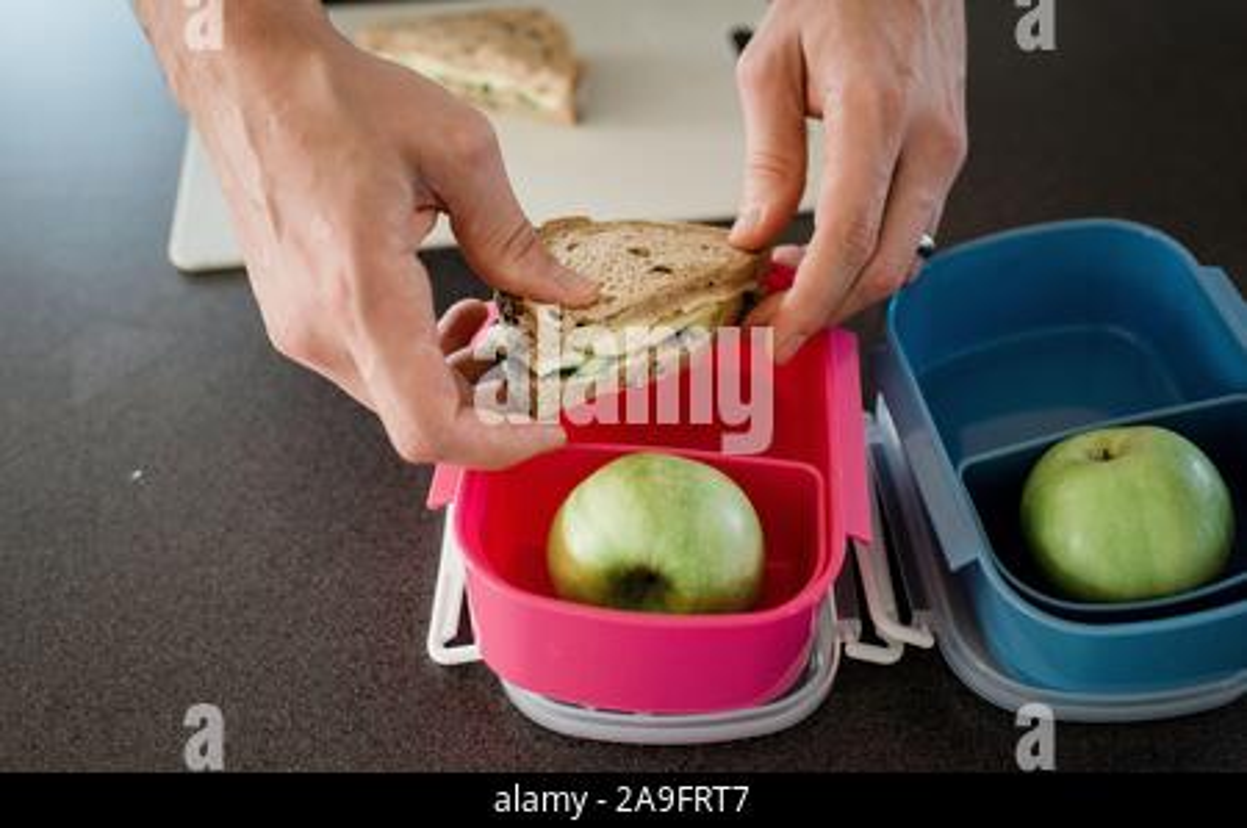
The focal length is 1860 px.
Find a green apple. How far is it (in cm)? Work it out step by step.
Location: (658, 538)
Edge pixels: (550, 533), (760, 544)
Apparent size = √((760 - 550)² + (544 - 533)²) = 210 px
True size ≈ 7.3 cm
Distance from the camera = focal length · true size / apparent size = 1860 · 7.3 / 210 = 64.7 cm
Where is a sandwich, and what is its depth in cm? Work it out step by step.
Location: (627, 308)
Edge pixels: (502, 364), (763, 253)
Apparent size = √((763 - 502)² + (364 - 253)²) = 284 px
True size ≈ 10.7 cm
Distance from the camera = focal length · true size / apparent size = 1860 · 10.7 / 284 = 70.1 cm
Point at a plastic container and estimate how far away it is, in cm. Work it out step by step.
Location: (674, 643)
Edge pixels: (480, 654), (863, 444)
Apparent size = √((863 - 480)² + (654 - 444)²) = 437 px
True size ≈ 15.3 cm
Distance from the camera = focal length · true size / apparent size = 1860 · 15.3 / 437 = 65.1 cm
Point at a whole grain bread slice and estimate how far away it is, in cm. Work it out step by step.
Location: (644, 270)
Edge pixels: (502, 303), (766, 261)
Apparent size = √((766 - 502)² + (303 - 261)²) = 267 px
True size ≈ 10.2 cm
Distance from the camera = focal length · true size / apparent size = 1860 · 10.2 / 267 = 71.1 cm
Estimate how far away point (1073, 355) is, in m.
0.783
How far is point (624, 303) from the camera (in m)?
0.691
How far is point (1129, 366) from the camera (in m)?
0.775
